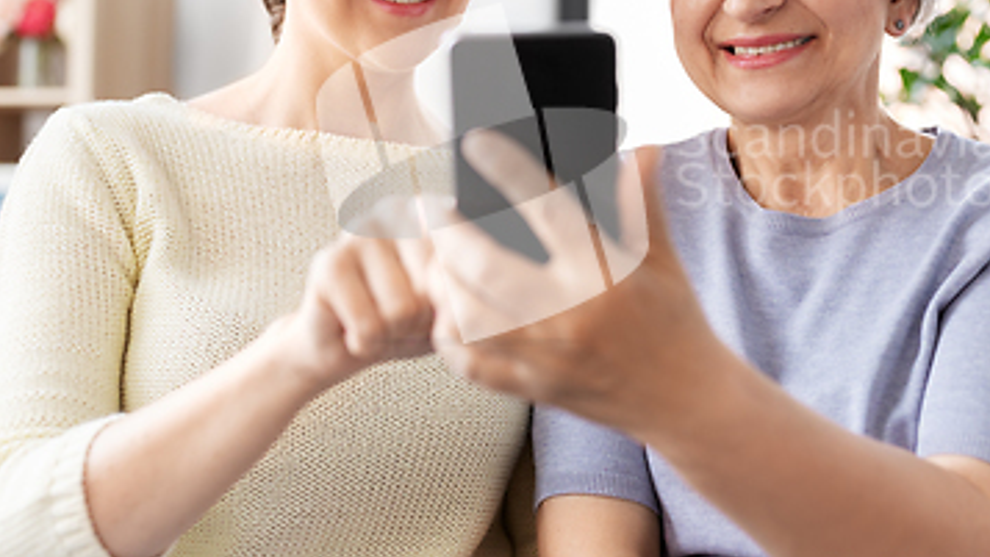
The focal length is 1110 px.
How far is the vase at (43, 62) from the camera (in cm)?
240.6
